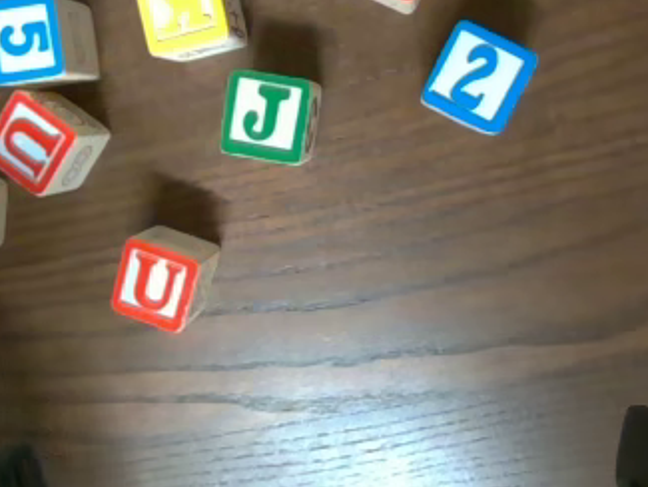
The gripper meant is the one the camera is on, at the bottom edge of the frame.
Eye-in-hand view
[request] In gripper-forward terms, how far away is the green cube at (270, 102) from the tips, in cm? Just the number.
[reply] 15.5
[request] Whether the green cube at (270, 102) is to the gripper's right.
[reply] no
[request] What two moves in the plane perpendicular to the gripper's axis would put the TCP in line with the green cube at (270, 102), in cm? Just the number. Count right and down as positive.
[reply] [-1.5, -2.1]
